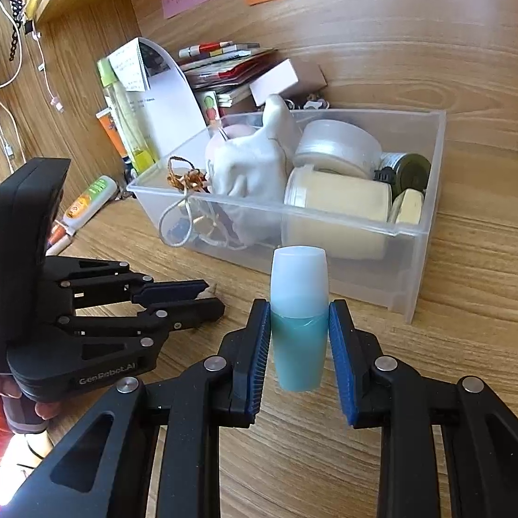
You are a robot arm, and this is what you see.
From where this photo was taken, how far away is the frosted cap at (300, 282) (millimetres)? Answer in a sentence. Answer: Measured from the camera, the frosted cap at (300, 282) is 116 millimetres away.
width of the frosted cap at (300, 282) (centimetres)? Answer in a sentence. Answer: From the image, the width of the frosted cap at (300, 282) is estimated at 2.4 centimetres.
